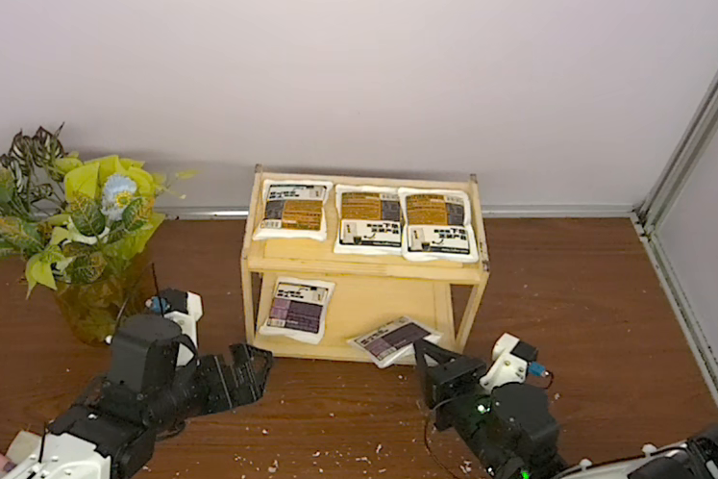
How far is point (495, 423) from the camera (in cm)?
72.0
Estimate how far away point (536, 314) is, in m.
1.108
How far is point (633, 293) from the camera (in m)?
1.141
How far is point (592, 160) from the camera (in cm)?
116.7
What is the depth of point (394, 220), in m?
0.919
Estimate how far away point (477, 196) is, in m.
0.946
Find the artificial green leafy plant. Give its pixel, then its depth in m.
(35, 203), 1.025 m
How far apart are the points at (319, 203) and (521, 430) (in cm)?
39.1
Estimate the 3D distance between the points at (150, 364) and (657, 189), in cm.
98.7
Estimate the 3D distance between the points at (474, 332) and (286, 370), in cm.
27.8
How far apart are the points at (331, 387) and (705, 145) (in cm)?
71.5
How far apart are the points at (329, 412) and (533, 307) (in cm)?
38.7
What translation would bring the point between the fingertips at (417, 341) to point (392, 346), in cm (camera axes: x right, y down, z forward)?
-2.9, 0.8, 2.0
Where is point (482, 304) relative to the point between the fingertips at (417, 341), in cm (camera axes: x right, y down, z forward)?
8.3, -4.9, -0.3
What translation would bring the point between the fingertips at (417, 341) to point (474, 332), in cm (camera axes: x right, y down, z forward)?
8.6, -0.9, 4.3
